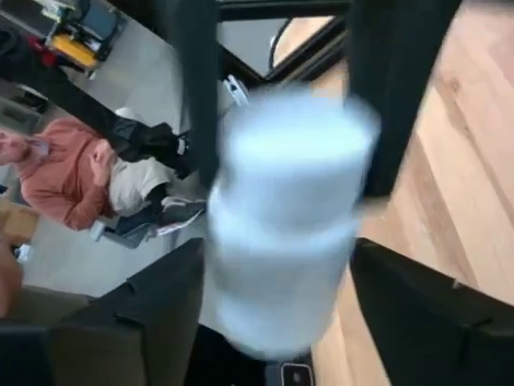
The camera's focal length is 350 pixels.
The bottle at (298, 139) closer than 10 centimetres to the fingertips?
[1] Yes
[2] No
1
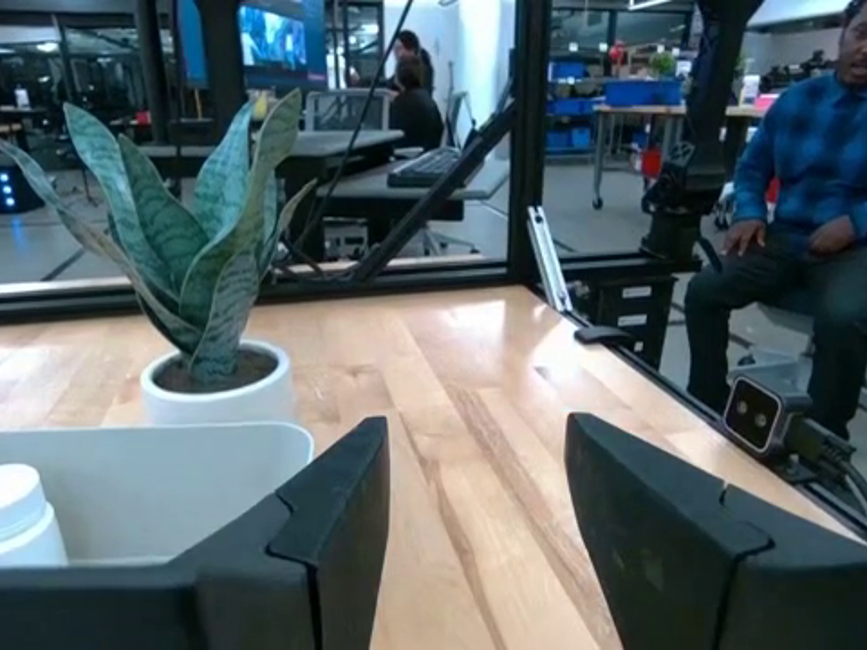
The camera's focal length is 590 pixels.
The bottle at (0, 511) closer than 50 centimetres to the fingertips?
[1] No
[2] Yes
2
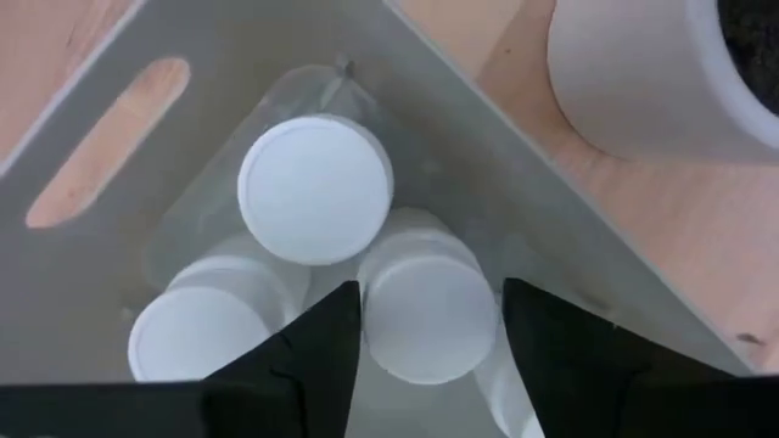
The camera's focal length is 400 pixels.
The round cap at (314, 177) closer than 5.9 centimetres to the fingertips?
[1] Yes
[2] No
1
